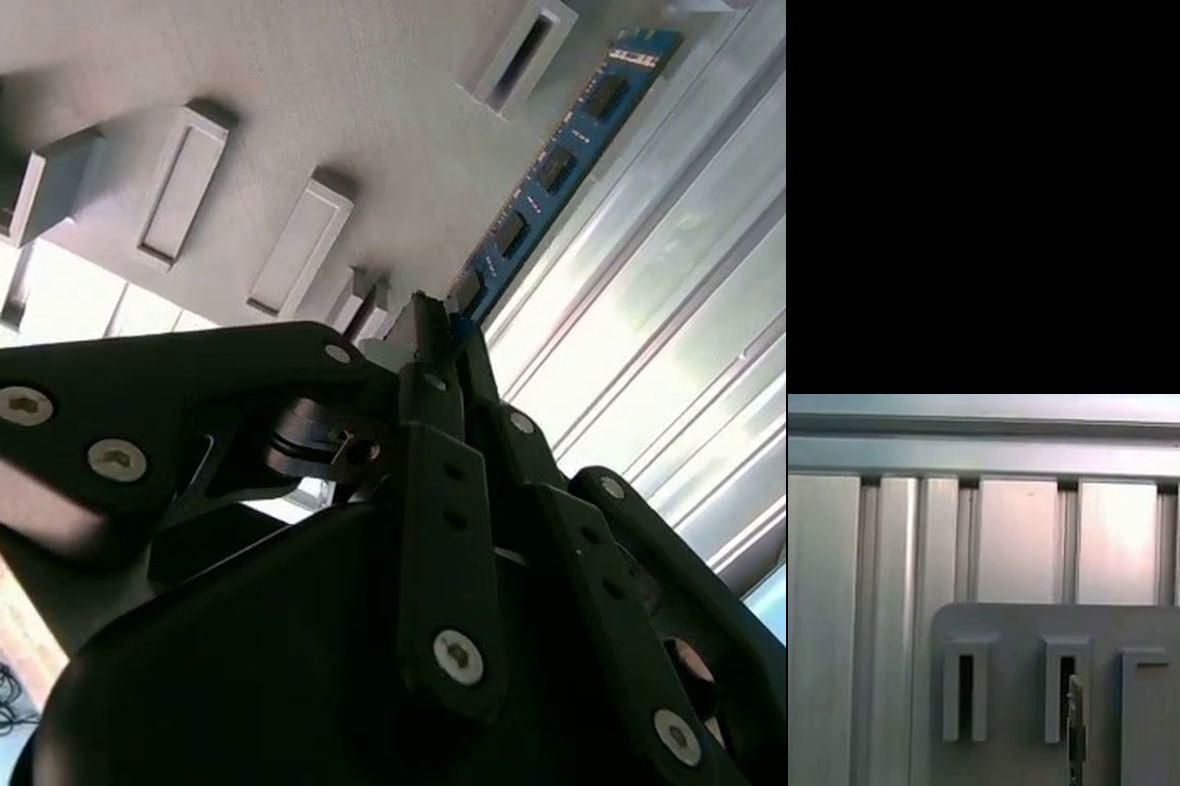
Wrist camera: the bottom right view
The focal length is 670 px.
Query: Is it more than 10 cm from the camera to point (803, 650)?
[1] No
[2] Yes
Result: 2
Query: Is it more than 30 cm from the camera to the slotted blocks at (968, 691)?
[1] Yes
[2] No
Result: 2
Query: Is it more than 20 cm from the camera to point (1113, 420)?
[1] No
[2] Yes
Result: 2
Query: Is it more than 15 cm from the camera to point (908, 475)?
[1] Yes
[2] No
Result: 1
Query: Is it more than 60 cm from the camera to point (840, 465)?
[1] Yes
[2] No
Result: 2
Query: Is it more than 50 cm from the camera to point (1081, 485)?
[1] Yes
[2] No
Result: 2
